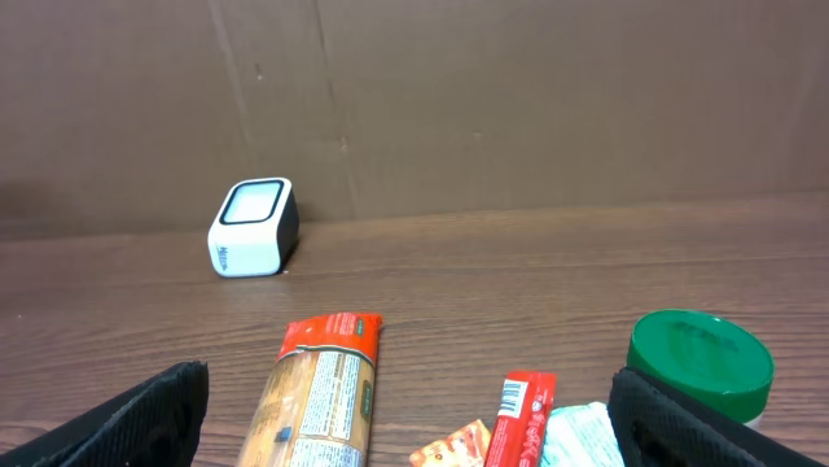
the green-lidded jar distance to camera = 22.1 cm
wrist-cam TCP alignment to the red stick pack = right: 6.7 cm; down: 13.9 cm
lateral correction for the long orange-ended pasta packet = left
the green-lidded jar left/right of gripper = right
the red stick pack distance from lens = 25.8 cm
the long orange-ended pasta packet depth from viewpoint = 28.6 cm
